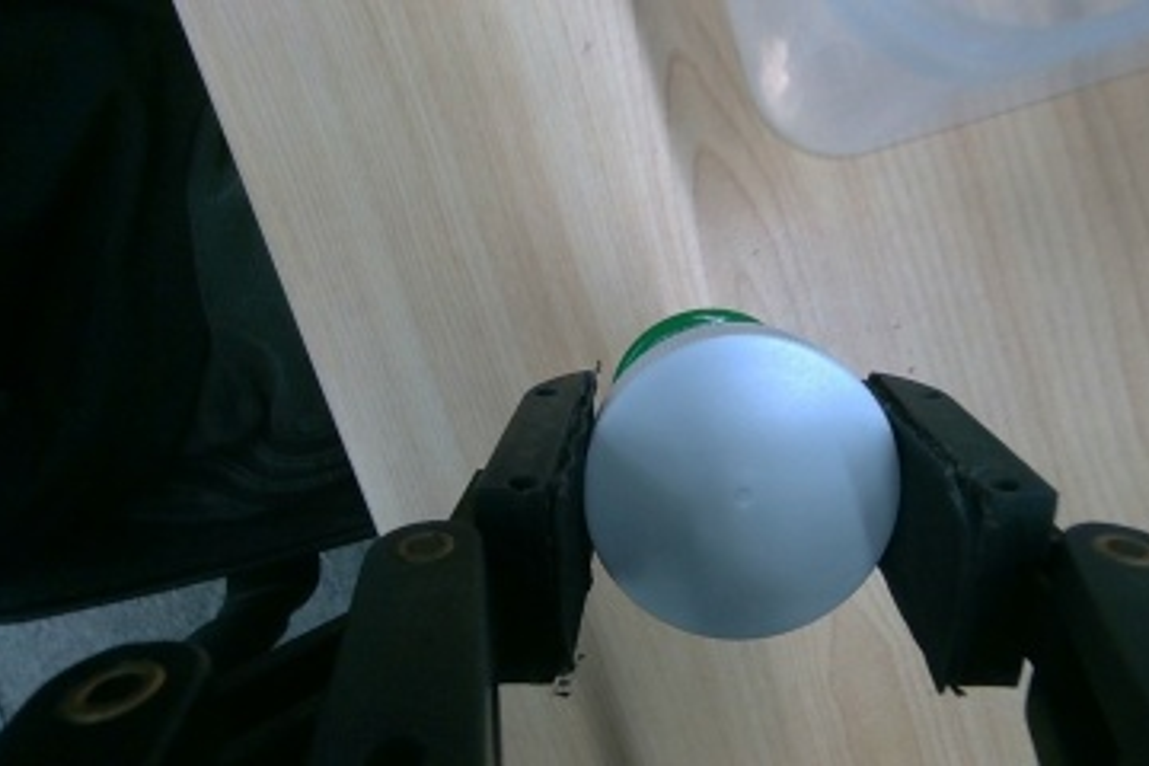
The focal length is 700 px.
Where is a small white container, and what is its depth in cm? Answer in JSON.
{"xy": [876, 71], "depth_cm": 20.7}
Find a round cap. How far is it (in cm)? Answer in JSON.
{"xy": [742, 470], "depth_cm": 8.4}
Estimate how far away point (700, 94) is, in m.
0.206
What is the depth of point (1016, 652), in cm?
7.4
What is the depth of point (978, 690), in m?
0.230
